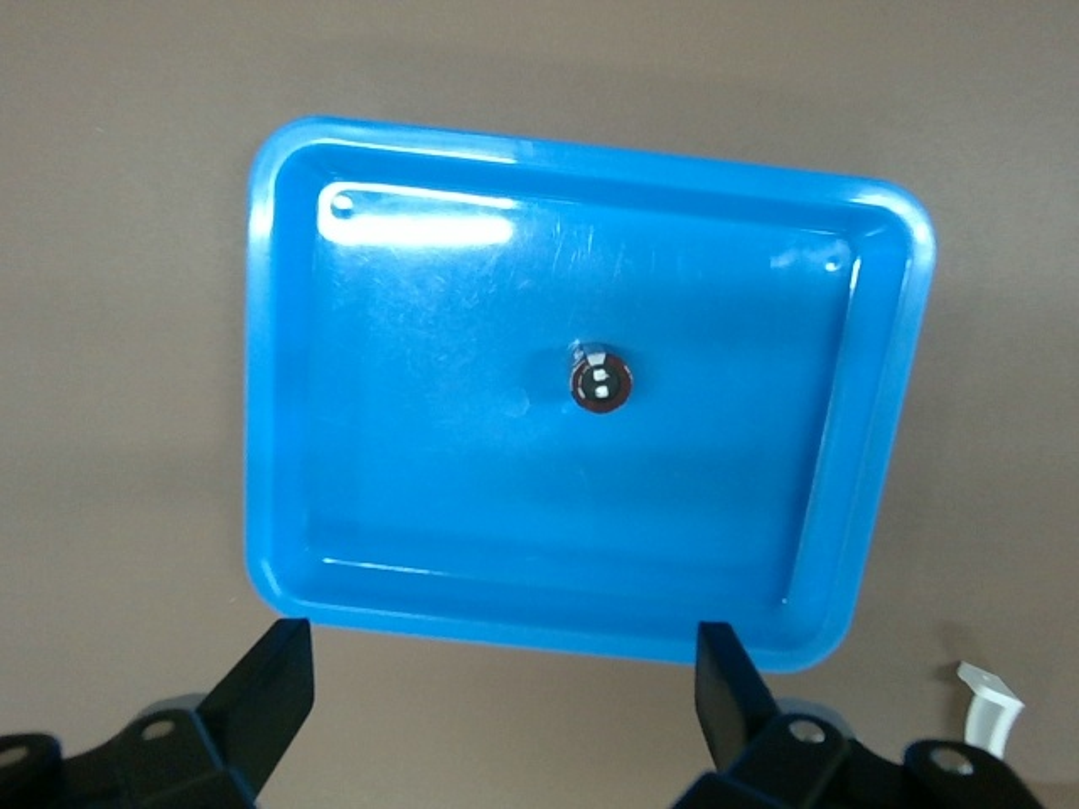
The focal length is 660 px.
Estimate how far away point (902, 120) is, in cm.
32.8
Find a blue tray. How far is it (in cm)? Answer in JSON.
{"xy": [440, 277], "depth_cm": 34.6}
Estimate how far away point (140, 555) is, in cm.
38.2
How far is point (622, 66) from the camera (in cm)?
32.3
